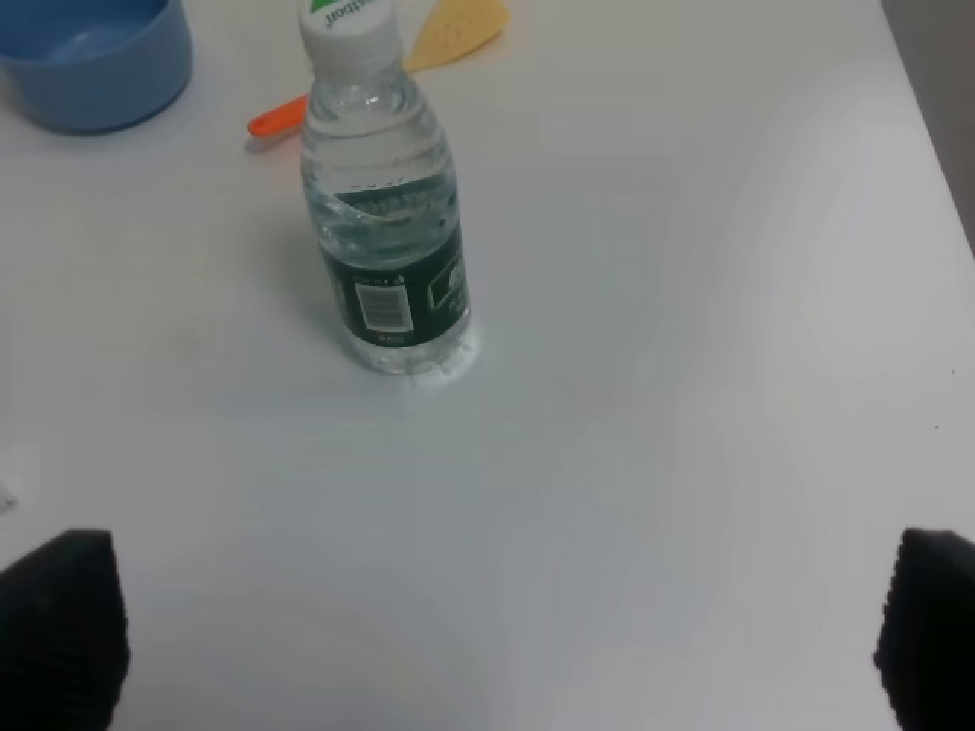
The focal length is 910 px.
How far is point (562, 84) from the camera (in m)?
0.55
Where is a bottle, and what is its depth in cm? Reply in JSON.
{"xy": [377, 166], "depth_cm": 33.4}
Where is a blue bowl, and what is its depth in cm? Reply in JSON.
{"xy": [93, 64], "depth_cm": 48.8}
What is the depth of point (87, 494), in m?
0.41
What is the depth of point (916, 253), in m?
0.46
